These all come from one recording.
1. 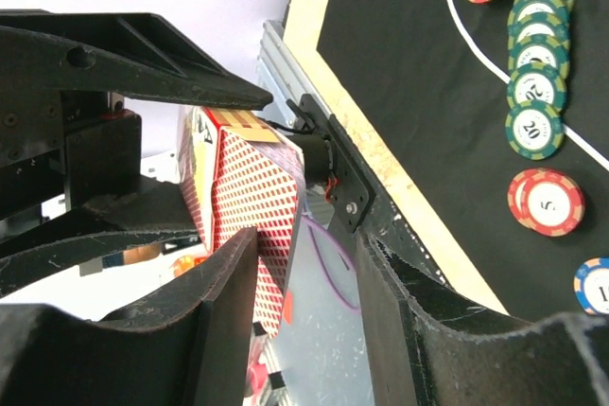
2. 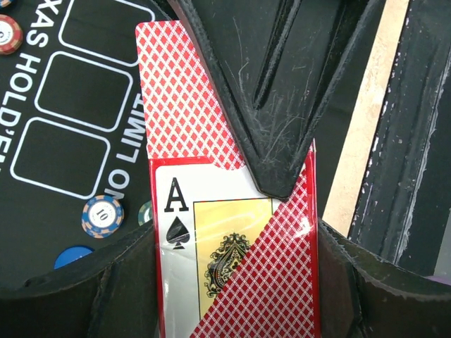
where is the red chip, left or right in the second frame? left
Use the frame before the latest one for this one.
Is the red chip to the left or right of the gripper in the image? right
